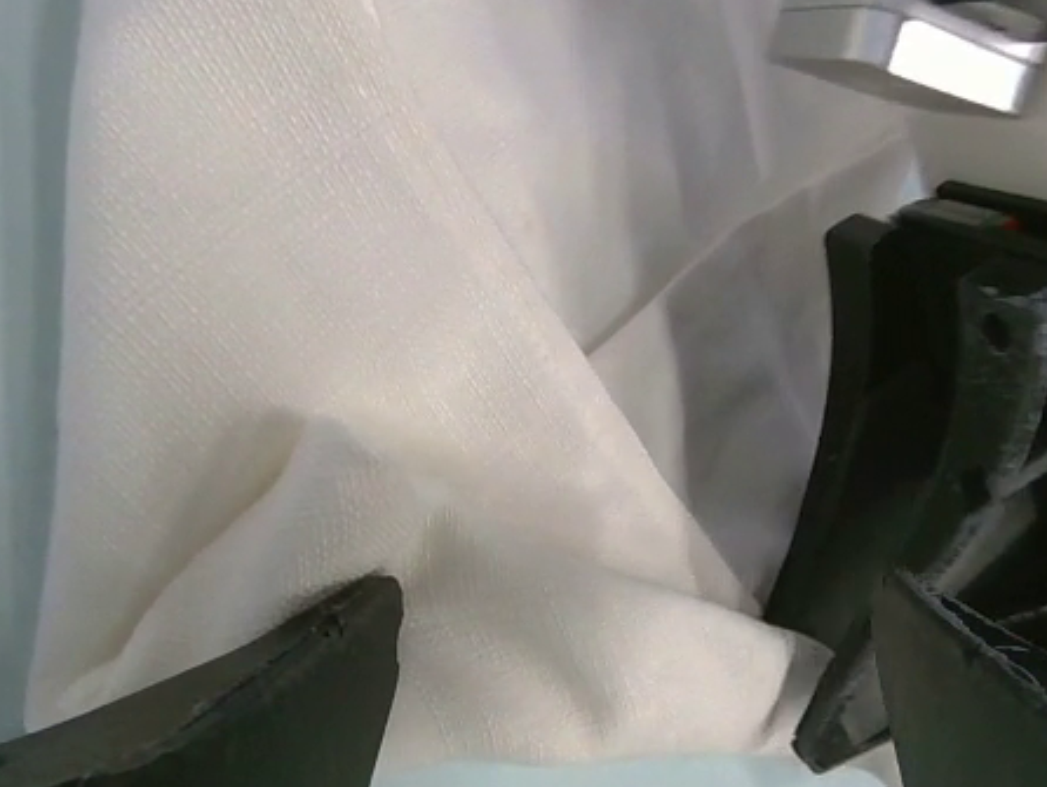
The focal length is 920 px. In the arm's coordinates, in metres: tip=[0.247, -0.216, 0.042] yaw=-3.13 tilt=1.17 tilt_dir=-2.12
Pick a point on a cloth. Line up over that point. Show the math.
Cloth: pixel (454, 203)
Where the gripper would land: (527, 588)
Offset right in the image ≈ -0.010 m
Offset up in the image ≈ 0.068 m
Image right, in the arm's axes = (cos(yaw), sin(yaw)) = (cos(-3.13), sin(-3.13)) = (-1.000, -0.012)
Image up, in the arm's axes = (-sin(yaw), cos(yaw)) = (0.012, -1.000)
Move = offset right × image right + offset up × image up = -0.010 × (-1.000, -0.012) + 0.068 × (0.012, -1.000) = (0.011, -0.068) m
Target = tip + move = (0.247, -0.216) + (0.011, -0.068) = (0.258, -0.284) m
Distance to move = √(0.011² + (-0.068)²) = 0.069 m
Lined up before moving (within 0.02 m)? 0.069 ≥ 0.02, so no
